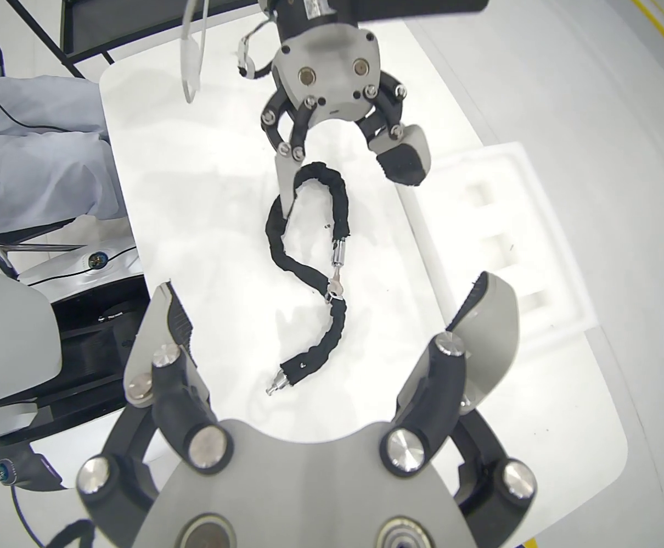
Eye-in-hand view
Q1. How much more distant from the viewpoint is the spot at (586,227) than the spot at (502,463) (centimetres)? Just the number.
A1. 106.7

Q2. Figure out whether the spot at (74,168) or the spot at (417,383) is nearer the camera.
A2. spot at (417,383)

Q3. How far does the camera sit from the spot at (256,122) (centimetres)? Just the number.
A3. 43.2

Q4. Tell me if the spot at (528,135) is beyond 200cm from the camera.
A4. No

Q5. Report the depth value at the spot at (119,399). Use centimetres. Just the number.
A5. 62.0

